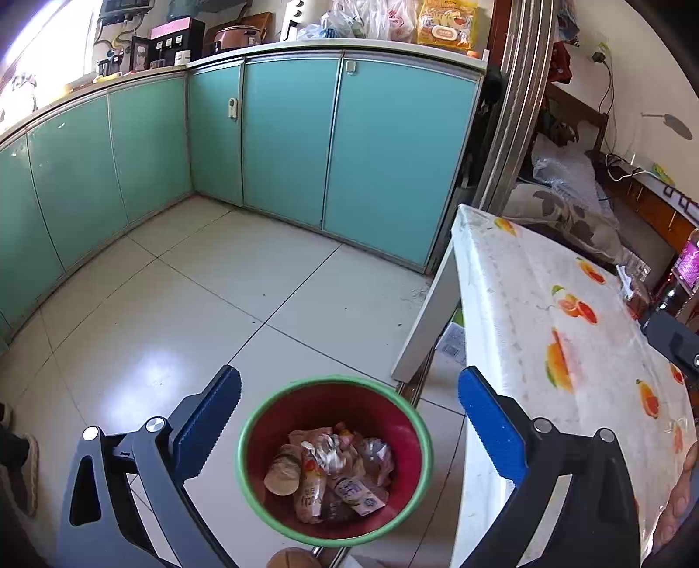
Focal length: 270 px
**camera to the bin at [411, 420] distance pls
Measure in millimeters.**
320 mm

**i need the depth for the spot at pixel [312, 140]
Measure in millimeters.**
814 mm

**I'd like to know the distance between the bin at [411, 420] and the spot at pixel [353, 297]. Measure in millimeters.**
559 mm

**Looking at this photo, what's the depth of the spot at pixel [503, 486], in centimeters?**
10.3 cm

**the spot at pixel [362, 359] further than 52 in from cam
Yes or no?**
no

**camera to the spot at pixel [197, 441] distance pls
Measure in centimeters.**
6.7 cm

